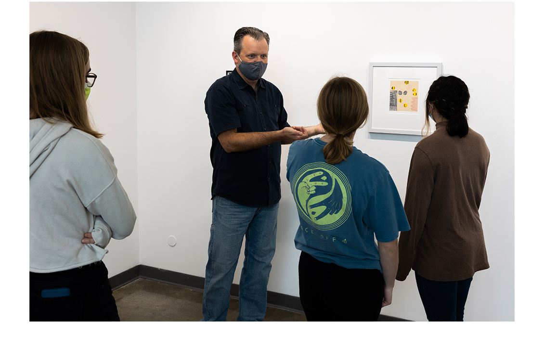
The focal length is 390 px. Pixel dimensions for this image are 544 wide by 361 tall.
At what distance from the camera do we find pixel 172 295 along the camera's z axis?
10.5 ft

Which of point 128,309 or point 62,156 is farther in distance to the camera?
point 128,309

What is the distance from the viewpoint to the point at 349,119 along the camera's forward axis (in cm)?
143

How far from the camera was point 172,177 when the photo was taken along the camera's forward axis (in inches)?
131

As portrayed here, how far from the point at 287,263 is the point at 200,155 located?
1.11 metres

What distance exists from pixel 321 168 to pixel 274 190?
0.96 m

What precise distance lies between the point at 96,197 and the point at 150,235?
89.0 inches

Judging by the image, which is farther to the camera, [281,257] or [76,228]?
[281,257]

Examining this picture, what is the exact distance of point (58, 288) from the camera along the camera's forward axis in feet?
4.32

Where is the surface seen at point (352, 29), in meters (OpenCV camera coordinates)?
(0.52, -0.99, 2.54)

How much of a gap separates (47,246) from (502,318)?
2474 mm

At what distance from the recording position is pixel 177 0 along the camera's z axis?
10.2 feet

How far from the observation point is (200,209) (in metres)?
3.24

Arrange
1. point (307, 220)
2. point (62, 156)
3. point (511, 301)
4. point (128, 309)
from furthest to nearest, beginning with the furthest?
1. point (128, 309)
2. point (511, 301)
3. point (307, 220)
4. point (62, 156)

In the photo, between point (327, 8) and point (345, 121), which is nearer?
point (345, 121)

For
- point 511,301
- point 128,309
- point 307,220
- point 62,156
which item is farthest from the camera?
point 128,309

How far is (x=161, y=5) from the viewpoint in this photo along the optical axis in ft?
10.4

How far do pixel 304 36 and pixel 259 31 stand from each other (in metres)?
0.54

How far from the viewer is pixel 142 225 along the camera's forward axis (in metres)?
3.52

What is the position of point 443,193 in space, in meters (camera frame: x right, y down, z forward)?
(0.71, 0.05, 1.61)

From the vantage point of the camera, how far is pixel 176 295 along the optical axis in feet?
10.5

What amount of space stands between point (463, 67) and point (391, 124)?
1.69 ft

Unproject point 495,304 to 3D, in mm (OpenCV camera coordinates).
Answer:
(1369, 759, 2391)
